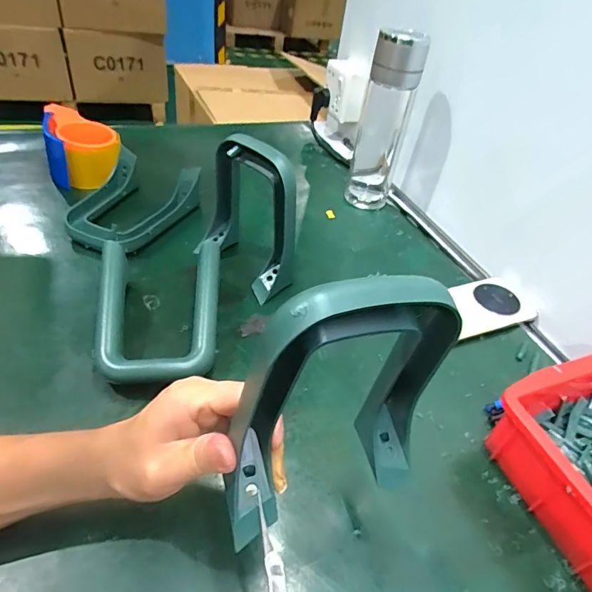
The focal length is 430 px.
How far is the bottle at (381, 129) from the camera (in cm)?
62.9
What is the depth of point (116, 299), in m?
0.404
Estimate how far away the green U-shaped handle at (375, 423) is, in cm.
24.2
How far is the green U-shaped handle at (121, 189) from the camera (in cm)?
57.1
